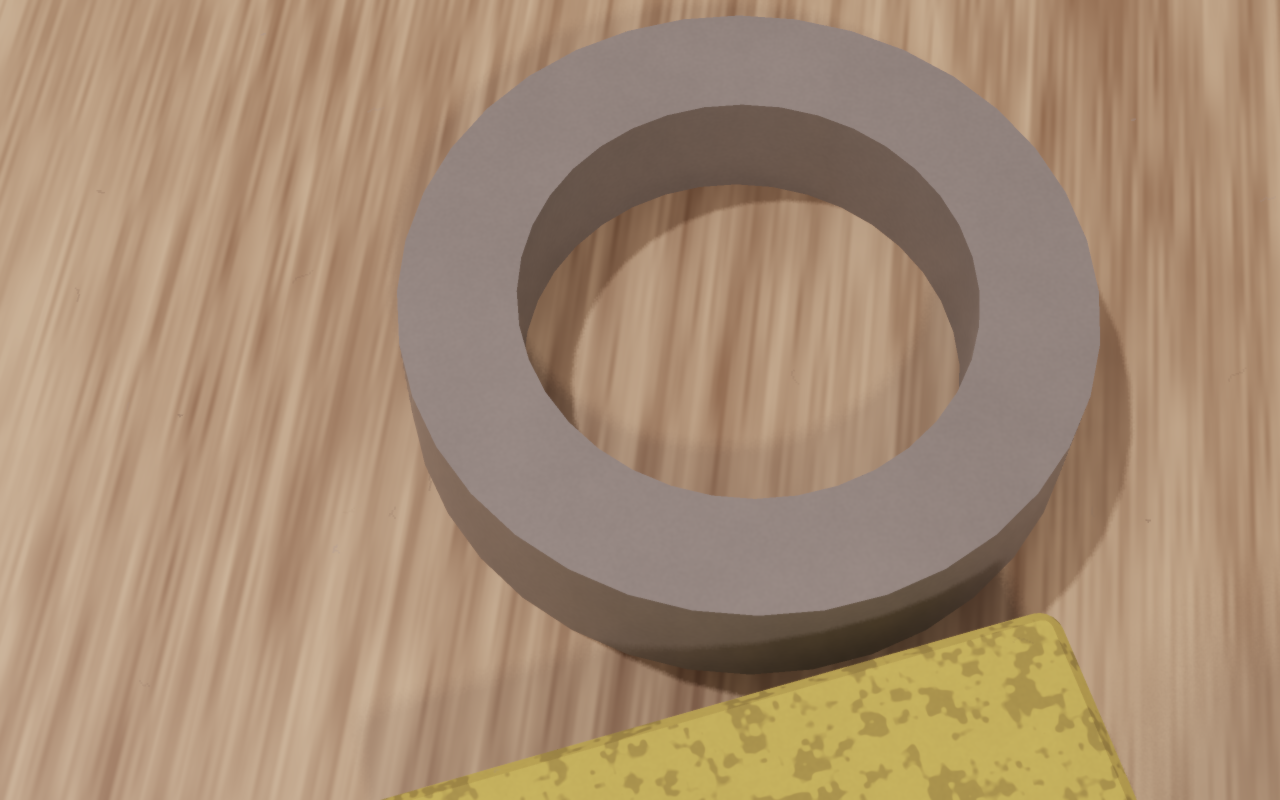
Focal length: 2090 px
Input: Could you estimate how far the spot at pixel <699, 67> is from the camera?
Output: 366 millimeters
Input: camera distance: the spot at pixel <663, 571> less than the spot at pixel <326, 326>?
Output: yes
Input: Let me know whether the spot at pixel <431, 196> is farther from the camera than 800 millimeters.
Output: no
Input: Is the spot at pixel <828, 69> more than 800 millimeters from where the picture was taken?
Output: no
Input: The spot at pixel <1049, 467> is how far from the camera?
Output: 328 millimeters
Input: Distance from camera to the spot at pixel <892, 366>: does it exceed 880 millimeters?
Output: no
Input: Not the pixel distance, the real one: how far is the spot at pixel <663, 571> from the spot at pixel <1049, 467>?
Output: 63 millimeters
